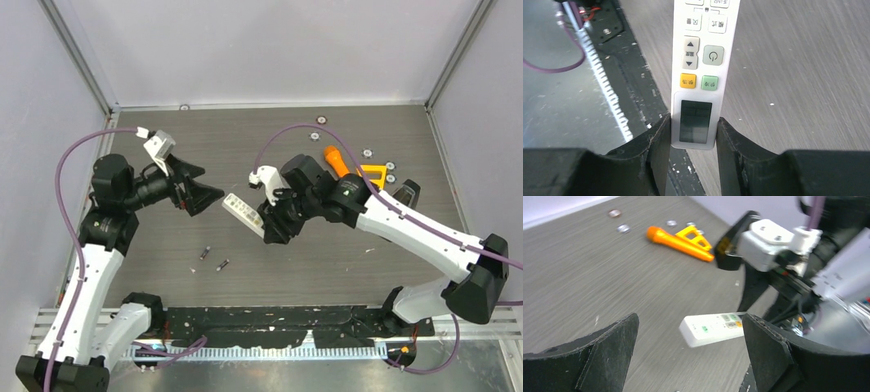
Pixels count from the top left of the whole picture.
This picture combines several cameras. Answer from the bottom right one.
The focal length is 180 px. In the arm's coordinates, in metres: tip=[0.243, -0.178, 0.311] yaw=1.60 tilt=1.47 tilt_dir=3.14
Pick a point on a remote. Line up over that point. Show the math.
Remote: pixel (713, 328)
Spot straight below the gripper: (653, 375)
Offset right in the picture ≈ 0.047 m
Offset up in the picture ≈ 0.022 m
Picture right, in the arm's axes = (cos(yaw), sin(yaw)) = (cos(1.60), sin(1.60)) = (-0.029, 1.000)
Picture up, in the arm's axes = (-sin(yaw), cos(yaw)) = (-1.000, -0.029)
Move = offset right × picture right + offset up × picture up = 0.047 × (-0.029, 1.000) + 0.022 × (-1.000, -0.029) = (-0.023, 0.046) m
Target = tip + move = (0.243, -0.178) + (-0.023, 0.046) = (0.220, -0.132) m
Length of the move = √((-0.023)² + 0.046²) = 0.051 m
Lined up before the move (within 0.02 m)? 0.051 ≥ 0.02, so no
